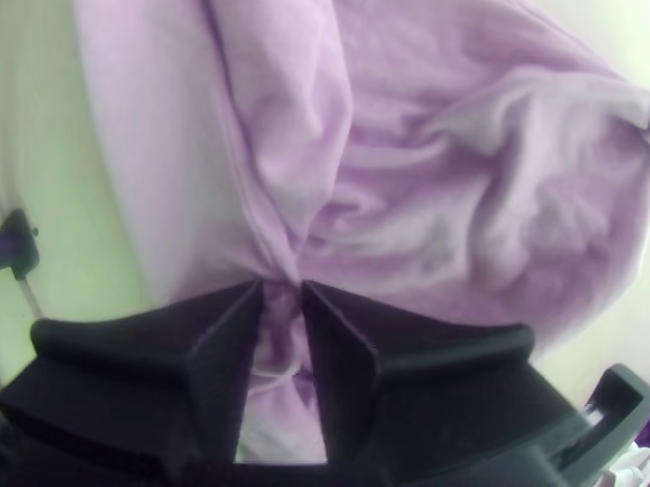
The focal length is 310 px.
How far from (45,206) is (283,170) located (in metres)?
0.17

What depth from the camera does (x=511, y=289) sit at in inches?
4.36

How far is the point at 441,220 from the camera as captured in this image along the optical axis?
109 millimetres

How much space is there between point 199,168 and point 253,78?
4.2 centimetres

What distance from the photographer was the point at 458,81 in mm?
102

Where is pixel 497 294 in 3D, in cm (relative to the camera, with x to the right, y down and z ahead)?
(7.2, 2.3, 11.4)

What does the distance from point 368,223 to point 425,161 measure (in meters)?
0.03

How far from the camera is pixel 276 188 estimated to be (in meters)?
0.10

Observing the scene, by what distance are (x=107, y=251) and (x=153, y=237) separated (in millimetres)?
45

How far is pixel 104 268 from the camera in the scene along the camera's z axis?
144 millimetres

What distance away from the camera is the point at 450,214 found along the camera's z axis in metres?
0.11

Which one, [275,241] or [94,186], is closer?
[275,241]

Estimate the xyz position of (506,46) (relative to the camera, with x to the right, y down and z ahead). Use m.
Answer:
(0.079, -0.077, 0.093)

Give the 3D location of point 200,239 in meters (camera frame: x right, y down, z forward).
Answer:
(-0.051, -0.001, 0.120)

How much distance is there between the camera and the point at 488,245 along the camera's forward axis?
0.11 meters

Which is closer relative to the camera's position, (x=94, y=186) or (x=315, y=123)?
(x=315, y=123)

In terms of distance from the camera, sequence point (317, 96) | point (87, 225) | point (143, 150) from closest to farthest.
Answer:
point (317, 96)
point (143, 150)
point (87, 225)

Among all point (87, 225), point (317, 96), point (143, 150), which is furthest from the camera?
point (87, 225)

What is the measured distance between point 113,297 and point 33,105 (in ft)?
0.48

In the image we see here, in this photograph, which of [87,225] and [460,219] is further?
[87,225]

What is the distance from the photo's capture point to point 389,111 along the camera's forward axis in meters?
0.11

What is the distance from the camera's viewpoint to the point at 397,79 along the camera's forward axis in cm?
10.6
